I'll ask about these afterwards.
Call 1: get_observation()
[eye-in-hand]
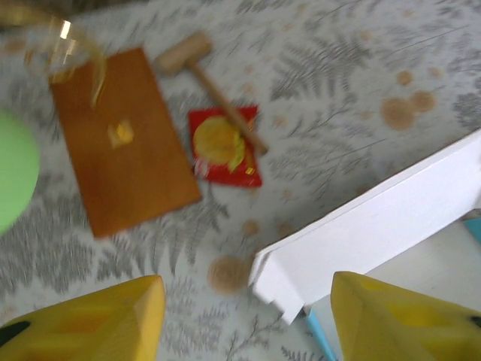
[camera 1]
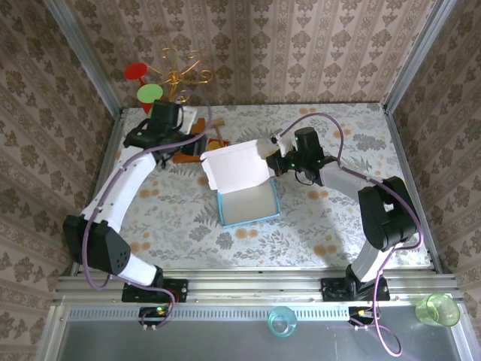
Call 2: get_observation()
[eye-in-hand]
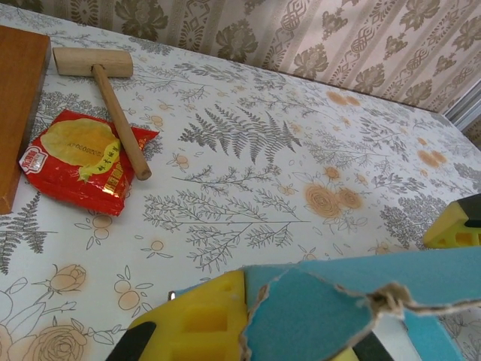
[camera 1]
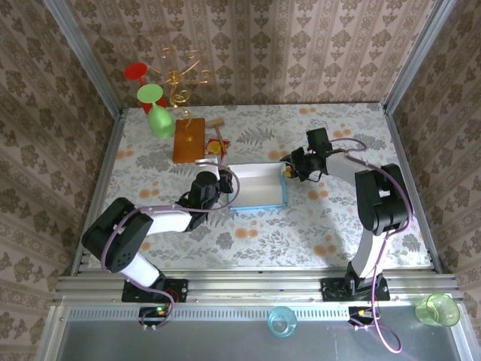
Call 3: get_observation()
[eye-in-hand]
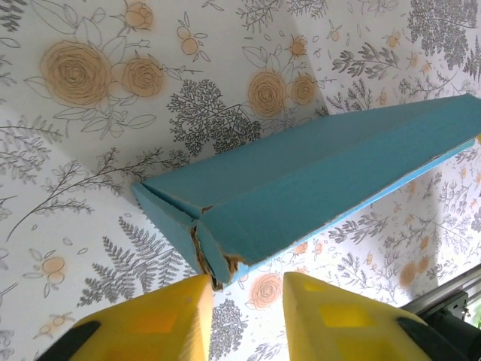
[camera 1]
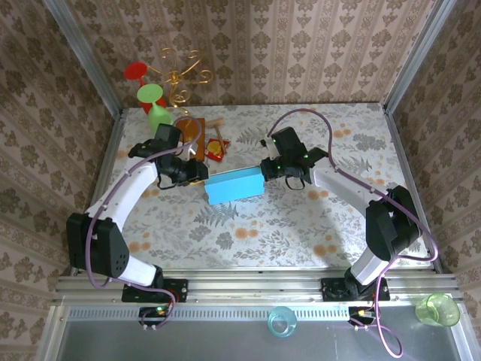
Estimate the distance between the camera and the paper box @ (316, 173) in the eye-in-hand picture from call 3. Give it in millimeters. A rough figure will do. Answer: 139
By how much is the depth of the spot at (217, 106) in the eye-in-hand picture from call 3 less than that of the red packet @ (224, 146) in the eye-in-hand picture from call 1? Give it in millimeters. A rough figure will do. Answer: 90
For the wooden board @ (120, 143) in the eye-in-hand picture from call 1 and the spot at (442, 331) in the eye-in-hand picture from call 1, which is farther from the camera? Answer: wooden board @ (120, 143) in the eye-in-hand picture from call 1
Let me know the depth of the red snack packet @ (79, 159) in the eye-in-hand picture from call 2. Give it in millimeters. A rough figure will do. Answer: 211
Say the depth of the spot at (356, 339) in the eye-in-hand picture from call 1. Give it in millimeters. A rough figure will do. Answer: 75
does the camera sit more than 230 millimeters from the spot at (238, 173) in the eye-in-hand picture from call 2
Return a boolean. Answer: true
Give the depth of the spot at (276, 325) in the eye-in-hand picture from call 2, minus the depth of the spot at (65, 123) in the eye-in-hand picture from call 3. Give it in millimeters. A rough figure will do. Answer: -127
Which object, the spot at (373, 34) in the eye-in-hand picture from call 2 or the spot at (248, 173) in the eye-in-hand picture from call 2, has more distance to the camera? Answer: spot at (373, 34) in the eye-in-hand picture from call 2
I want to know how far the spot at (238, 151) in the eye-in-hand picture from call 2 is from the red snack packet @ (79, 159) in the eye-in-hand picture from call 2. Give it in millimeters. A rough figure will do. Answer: 158
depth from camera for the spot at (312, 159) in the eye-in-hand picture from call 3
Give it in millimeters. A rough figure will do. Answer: 151
